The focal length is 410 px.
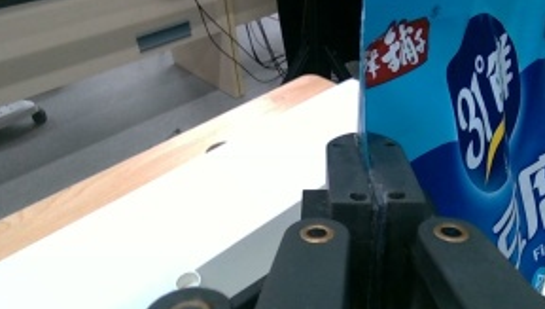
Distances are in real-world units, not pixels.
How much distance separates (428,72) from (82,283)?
0.390 meters

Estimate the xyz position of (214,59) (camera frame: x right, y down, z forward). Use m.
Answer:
(-0.250, -0.421, 1.852)

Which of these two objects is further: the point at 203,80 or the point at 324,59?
the point at 203,80

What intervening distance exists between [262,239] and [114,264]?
0.567 feet

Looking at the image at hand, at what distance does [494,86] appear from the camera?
0.150 m

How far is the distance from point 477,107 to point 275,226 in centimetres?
21.9

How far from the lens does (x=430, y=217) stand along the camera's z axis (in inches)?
3.07

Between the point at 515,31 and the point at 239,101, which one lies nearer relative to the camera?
the point at 515,31

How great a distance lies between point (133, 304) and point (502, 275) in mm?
377

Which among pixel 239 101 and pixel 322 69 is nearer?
pixel 322 69

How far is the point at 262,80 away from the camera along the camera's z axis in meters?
1.932

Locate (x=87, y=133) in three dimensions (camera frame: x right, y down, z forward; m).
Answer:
(-0.735, -0.086, 1.741)

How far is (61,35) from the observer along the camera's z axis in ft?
4.405

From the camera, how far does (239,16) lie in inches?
66.39

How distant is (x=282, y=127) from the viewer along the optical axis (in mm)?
579

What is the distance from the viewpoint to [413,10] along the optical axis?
0.109m

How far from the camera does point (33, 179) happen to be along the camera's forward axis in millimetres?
1537
